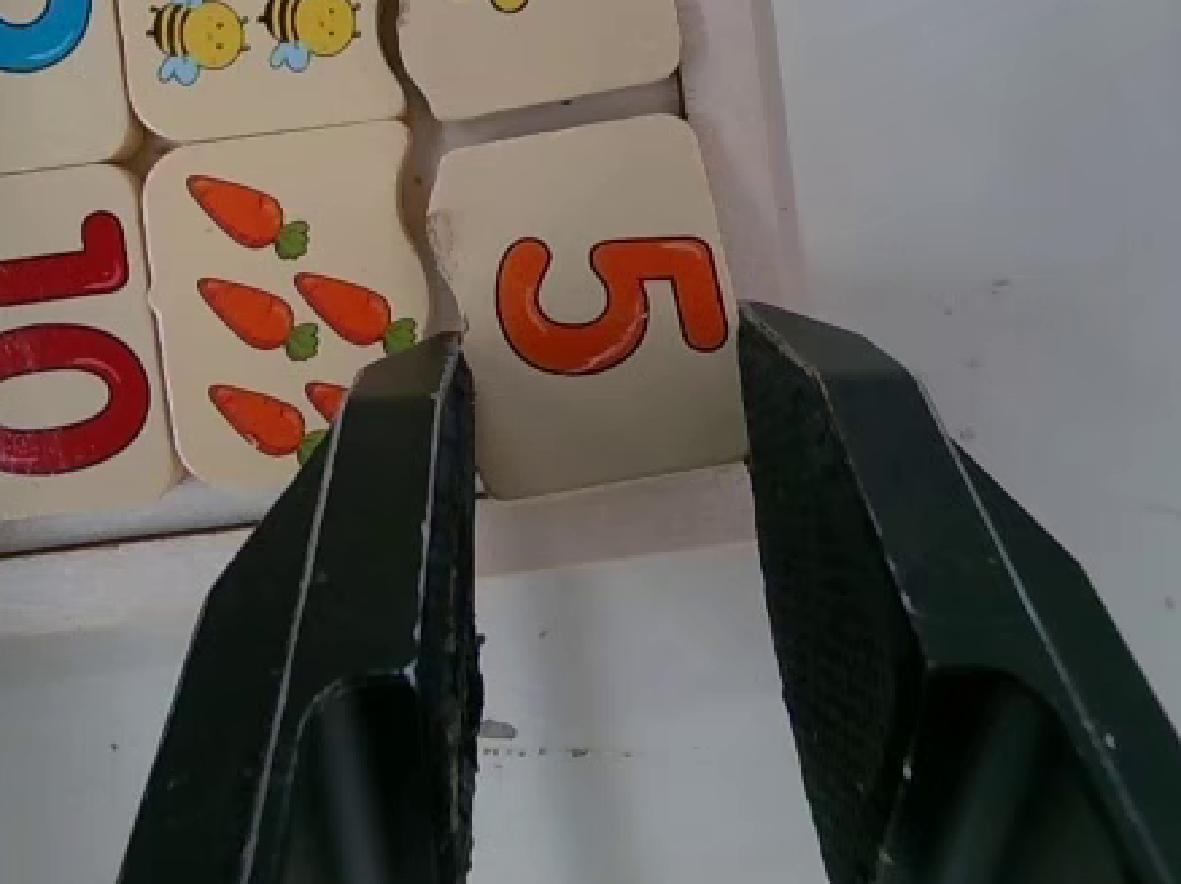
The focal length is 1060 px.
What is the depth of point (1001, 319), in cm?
11.1
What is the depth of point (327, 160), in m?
0.107
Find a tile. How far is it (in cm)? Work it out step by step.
Position in the image: (578, 251)
Edge pixels: (557, 134), (621, 478)
Span in pixels = √((621 − 557)² + (478 − 134)²) = 350 px
Physical span ≈ 3.4 cm
Depth = focal length × physical span ÷ span in pixels = 1060 × 3.4 ÷ 350 = 10.3 cm
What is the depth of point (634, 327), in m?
0.101
